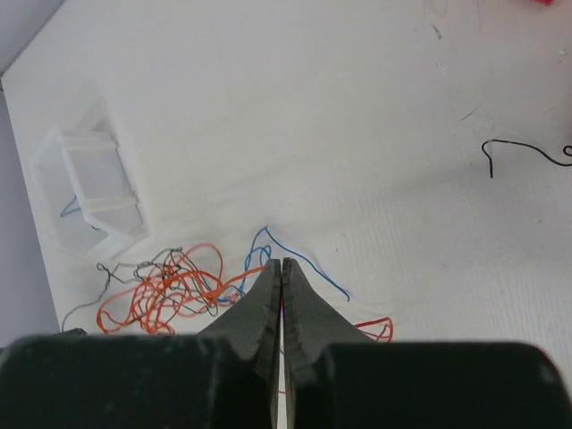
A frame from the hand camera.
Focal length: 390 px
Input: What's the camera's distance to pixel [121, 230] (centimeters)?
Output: It's about 51.6 cm away.
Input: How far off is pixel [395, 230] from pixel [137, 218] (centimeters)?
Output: Roughly 37.2 cm.
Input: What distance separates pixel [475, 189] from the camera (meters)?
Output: About 0.297 m from the camera.
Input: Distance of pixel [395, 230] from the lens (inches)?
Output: Estimated at 13.4 in.
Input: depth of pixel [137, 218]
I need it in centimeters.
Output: Around 54.7 cm.
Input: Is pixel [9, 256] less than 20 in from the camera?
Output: No
